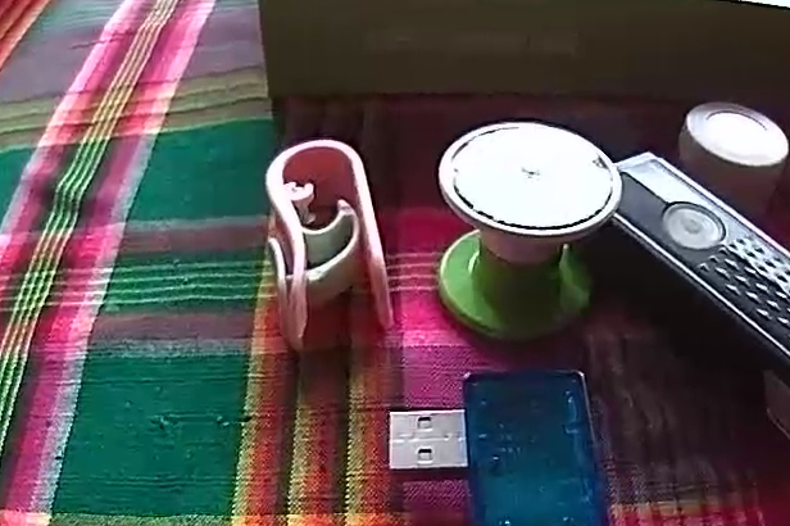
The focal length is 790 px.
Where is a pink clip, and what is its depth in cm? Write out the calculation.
Position in the image: (325, 245)
Endpoints: (270, 251), (378, 232)
Span in the image = √((378 - 270)² + (251 - 232)²) = 110 px
Actual span ≈ 2.2 cm
Depth = focal length × actual span / span in the image = 790 × 2.2 / 110 = 15.8 cm
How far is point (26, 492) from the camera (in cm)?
13.1
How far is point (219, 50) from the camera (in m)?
0.22
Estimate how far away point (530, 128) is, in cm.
15.5
